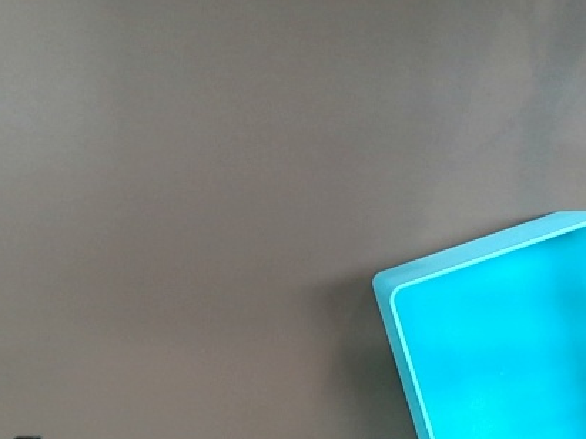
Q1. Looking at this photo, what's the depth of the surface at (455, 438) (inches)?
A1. That's 24.4 inches.

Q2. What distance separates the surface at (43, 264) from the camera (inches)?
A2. The surface at (43, 264) sits about 21.5 inches away.

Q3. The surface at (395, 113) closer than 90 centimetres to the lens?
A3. yes

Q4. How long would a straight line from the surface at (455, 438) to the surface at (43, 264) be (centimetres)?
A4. My estimate is 48.8 centimetres.

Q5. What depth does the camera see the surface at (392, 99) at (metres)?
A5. Somewhere near 0.575 metres.

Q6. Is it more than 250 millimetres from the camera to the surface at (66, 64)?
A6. yes

